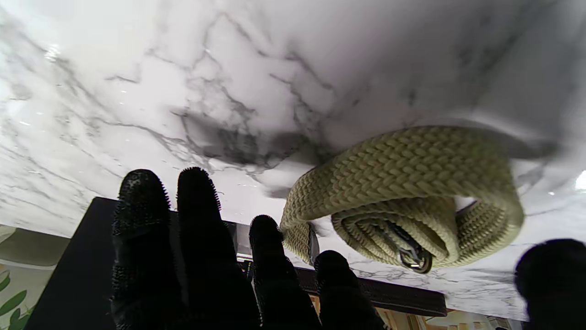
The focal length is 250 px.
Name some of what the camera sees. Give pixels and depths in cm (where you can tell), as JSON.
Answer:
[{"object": "coil", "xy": [402, 201]}, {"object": "box", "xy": [77, 256], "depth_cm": 21.9}]

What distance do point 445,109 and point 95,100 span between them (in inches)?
6.16

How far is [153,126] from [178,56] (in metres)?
0.05

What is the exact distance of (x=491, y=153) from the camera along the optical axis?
9.9 cm

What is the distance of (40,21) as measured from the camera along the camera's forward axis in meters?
0.09

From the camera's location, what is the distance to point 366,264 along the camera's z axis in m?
0.33

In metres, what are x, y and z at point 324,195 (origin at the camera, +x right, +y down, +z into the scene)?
(0.017, 0.013, 0.115)

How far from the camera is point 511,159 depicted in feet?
0.38

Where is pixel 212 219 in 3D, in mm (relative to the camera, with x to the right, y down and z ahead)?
(-28, 19, 95)

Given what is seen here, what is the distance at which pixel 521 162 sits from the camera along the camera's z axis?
0.377 feet

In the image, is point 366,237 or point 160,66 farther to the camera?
point 366,237

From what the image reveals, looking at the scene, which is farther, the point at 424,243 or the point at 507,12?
the point at 424,243

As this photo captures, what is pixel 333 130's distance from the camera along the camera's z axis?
4.51 inches

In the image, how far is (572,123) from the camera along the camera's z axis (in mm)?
92

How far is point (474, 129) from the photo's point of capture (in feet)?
0.33

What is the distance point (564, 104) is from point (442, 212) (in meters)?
0.06

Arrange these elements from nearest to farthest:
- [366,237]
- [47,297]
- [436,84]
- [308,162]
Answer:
[436,84] → [308,162] → [366,237] → [47,297]

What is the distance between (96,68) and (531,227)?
10.70 inches
